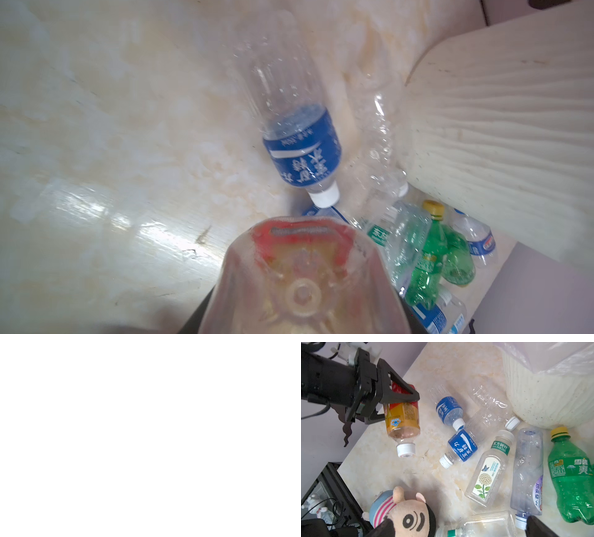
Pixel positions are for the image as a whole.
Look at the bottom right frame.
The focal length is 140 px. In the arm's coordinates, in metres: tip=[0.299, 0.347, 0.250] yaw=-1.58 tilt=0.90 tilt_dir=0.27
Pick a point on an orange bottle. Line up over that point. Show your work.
Orange bottle: pixel (401, 421)
Spot straight below the gripper: (492, 510)
Offset right in the picture ≈ -0.125 m
Offset up in the picture ≈ 0.138 m
Picture right, in the arm's axes = (cos(yaw), sin(yaw)) = (cos(-1.58), sin(-1.58)) = (-0.009, -1.000)
Picture up, in the arm's axes = (-sin(yaw), cos(yaw)) = (1.000, -0.009)
Move = offset right · picture right + offset up · picture up = -0.125 · (-0.009, -1.000) + 0.138 · (1.000, -0.009) = (0.139, 0.124) m
Target = tip + move = (0.299, 0.347) + (0.139, 0.124) = (0.438, 0.471) m
Distance to move = √(0.139² + 0.124²) = 0.186 m
Lined up already (within 0.02 m)? 0.186 ≥ 0.02, so no
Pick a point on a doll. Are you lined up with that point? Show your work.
Doll: pixel (407, 524)
Spot straight below the gripper: (492, 510)
Offset right in the picture ≈ -0.155 m
Offset up in the picture ≈ -0.021 m
Picture right, in the arm's axes = (cos(yaw), sin(yaw)) = (cos(-1.58), sin(-1.58)) = (-0.009, -1.000)
Picture up, in the arm's axes = (-sin(yaw), cos(yaw)) = (1.000, -0.009)
Move = offset right · picture right + offset up · picture up = -0.155 · (-0.009, -1.000) + (-0.021) · (1.000, -0.009) = (-0.020, 0.155) m
Target = tip + move = (0.299, 0.347) + (-0.020, 0.155) = (0.279, 0.502) m
Distance to move = √((-0.020)² + 0.155²) = 0.156 m
Lined up (within 0.02 m)? 0.156 ≥ 0.02, so no
